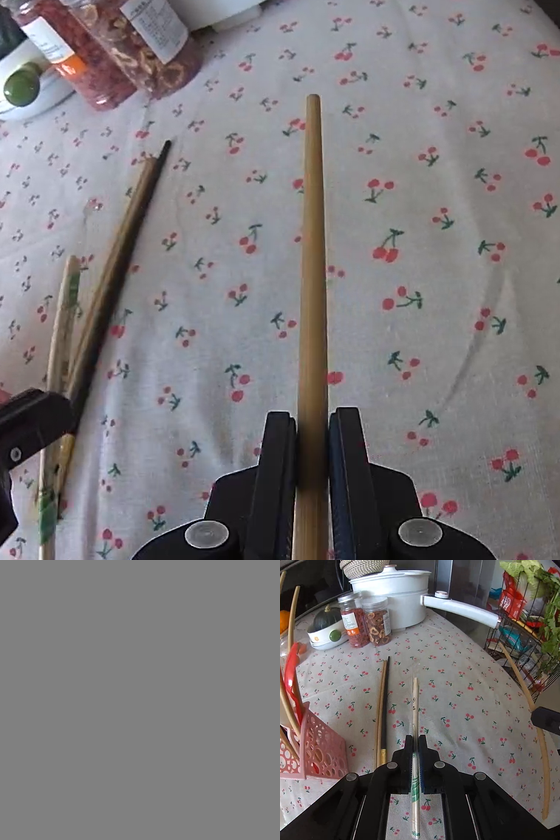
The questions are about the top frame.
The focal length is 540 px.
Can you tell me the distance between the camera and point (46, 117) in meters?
0.470

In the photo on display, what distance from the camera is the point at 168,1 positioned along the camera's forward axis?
0.369 m

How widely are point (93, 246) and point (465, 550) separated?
326 millimetres

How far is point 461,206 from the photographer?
0.800 feet

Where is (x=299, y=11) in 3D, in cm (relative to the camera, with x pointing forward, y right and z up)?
(38.1, 1.3, 20.2)

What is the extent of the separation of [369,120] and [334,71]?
0.185 feet

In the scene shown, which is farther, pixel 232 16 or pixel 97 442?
pixel 232 16

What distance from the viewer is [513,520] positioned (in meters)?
0.168

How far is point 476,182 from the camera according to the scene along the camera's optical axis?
0.247 m

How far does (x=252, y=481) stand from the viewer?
82 mm

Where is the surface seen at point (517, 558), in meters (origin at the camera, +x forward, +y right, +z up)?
(0.160, 0.080, -0.096)

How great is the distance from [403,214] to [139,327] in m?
0.151

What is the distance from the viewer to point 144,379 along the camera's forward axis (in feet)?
0.902

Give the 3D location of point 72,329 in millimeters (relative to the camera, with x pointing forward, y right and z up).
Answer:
(318, -126, -30)

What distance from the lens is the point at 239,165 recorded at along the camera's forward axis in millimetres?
324

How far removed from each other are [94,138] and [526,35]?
321mm

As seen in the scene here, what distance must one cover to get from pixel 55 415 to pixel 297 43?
286 mm

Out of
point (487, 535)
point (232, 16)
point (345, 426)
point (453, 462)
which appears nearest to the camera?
point (345, 426)

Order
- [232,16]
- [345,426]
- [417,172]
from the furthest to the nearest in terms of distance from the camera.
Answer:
[232,16] → [417,172] → [345,426]

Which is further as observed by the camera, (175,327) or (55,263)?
(55,263)

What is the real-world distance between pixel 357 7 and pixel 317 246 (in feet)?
0.948

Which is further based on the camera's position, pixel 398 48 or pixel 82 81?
pixel 82 81

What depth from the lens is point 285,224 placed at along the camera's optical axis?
0.938 feet
